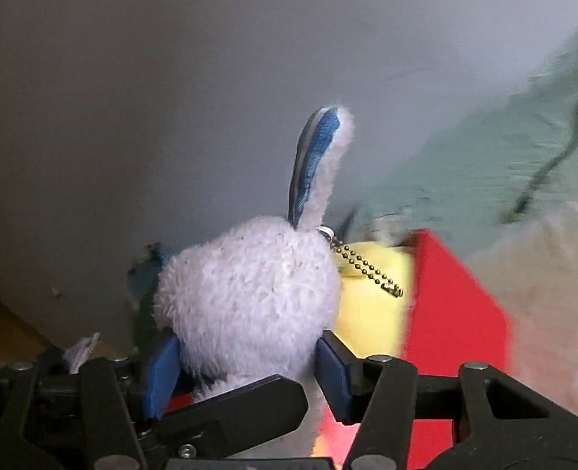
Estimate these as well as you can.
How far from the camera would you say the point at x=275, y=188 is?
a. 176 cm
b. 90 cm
b. 90 cm

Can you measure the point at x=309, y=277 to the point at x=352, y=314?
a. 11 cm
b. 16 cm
a. 11 cm

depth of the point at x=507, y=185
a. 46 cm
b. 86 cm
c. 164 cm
a. 46 cm

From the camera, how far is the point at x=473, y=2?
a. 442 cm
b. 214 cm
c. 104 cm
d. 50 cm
d. 50 cm

